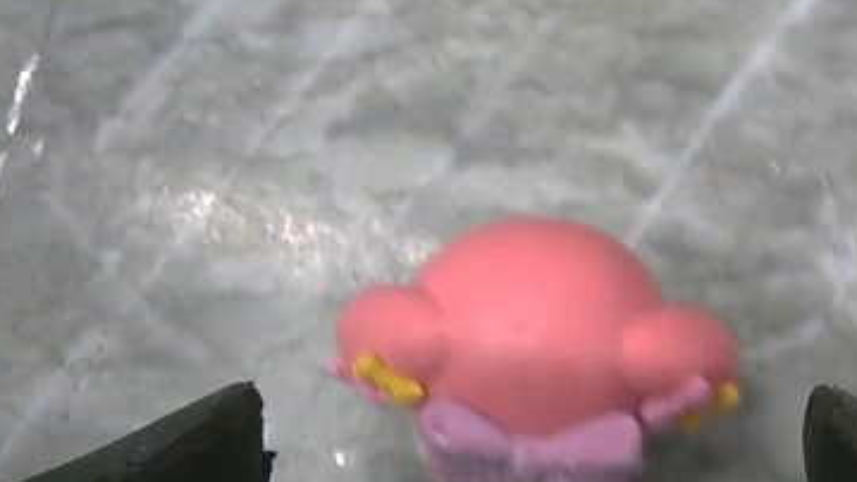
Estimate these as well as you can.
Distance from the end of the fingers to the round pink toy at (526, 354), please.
2.4 centimetres
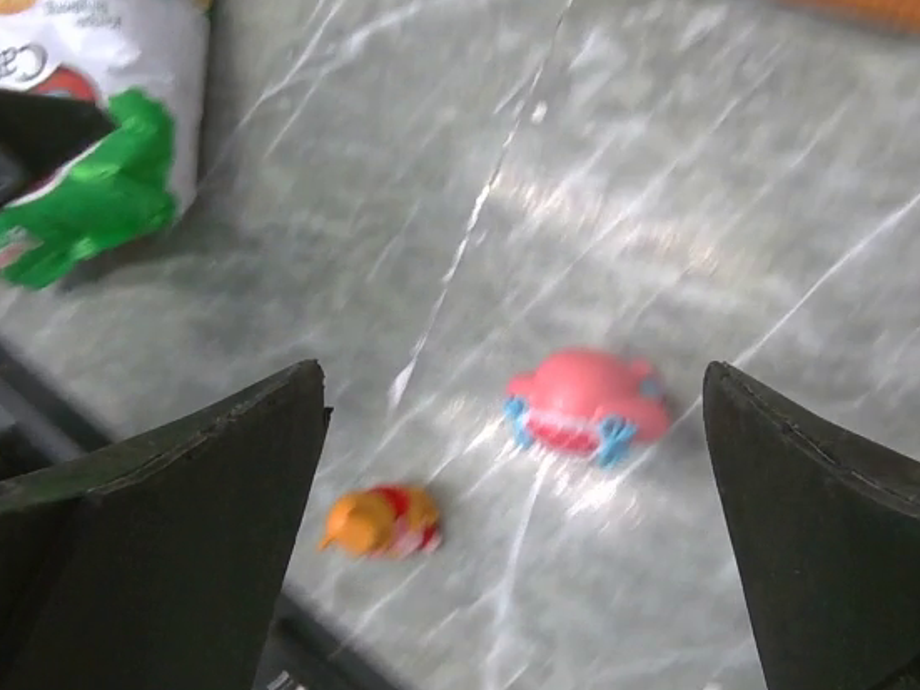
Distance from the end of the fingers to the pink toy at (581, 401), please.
7.1 centimetres
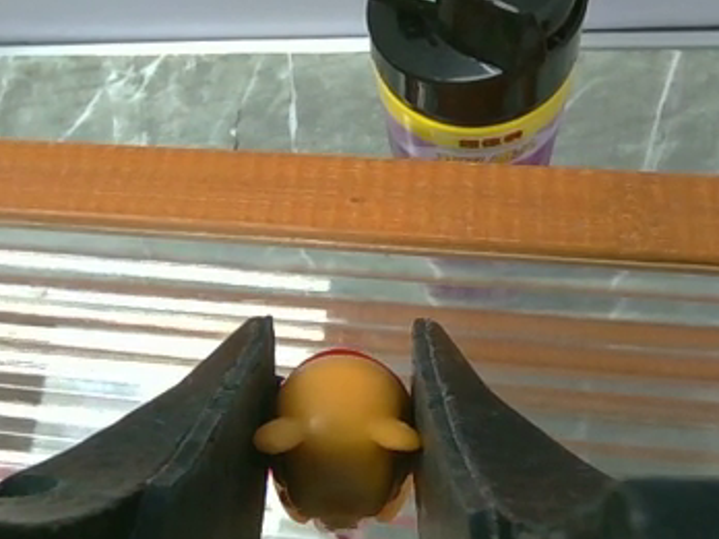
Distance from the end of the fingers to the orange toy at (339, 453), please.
3.3 centimetres
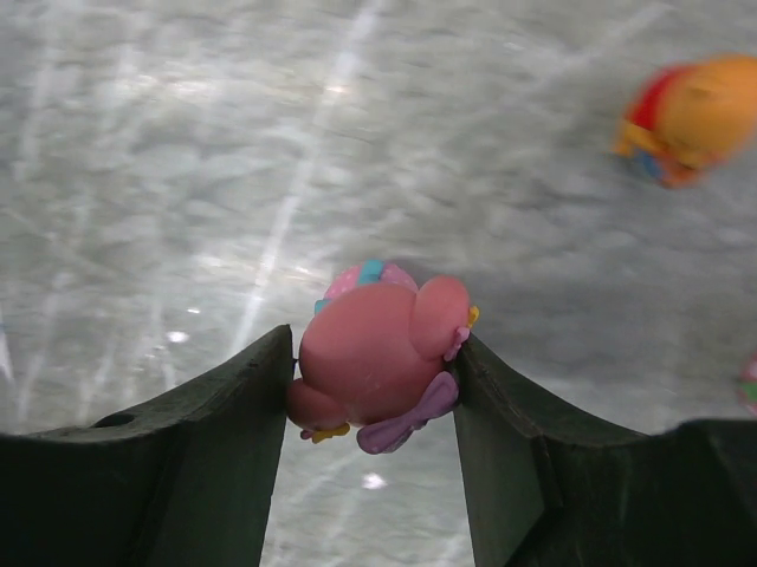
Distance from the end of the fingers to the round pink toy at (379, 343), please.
2.9 centimetres
